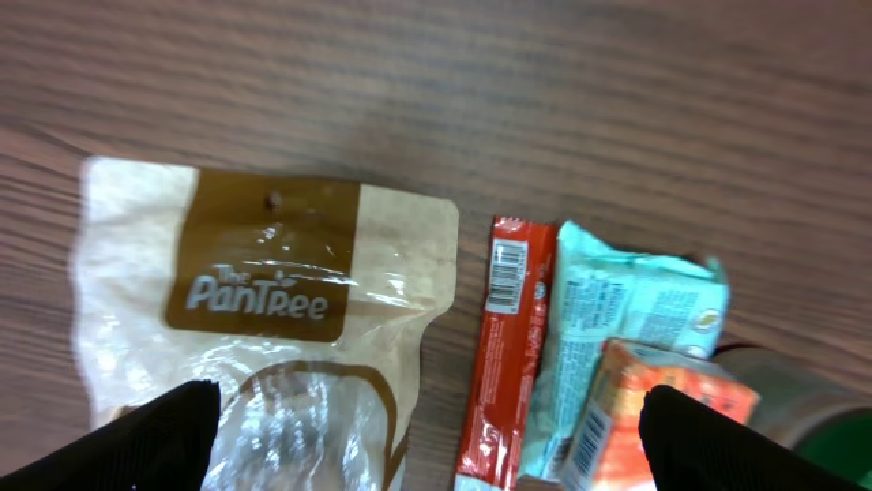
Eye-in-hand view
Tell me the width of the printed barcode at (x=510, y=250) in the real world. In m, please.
0.015 m
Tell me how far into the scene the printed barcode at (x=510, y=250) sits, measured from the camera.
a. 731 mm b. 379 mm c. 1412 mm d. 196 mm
d
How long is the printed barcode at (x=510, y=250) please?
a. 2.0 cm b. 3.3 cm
b
